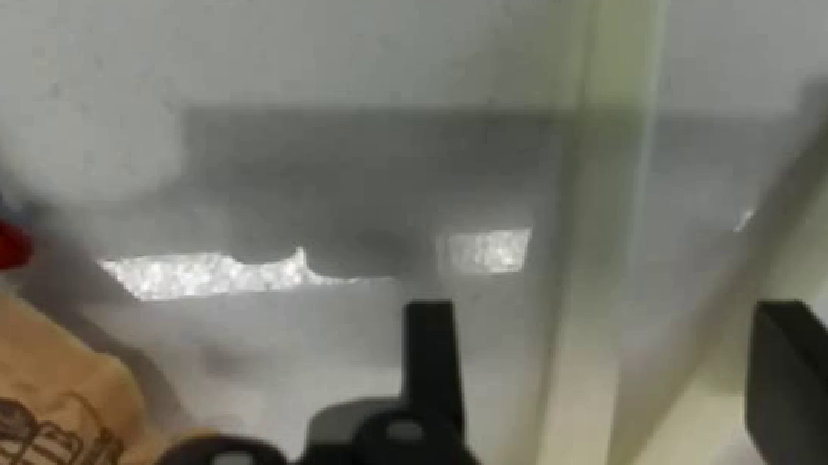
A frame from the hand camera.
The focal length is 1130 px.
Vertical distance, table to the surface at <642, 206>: 0.00 m.
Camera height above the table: 0.16 m.
